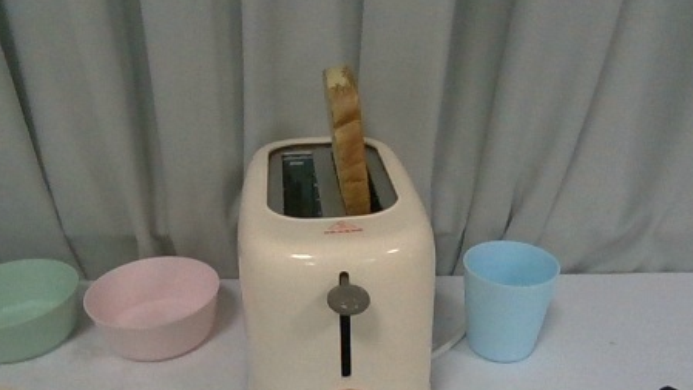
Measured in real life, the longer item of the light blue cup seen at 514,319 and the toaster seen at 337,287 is the toaster.
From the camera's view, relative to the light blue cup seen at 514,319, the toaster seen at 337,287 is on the left.
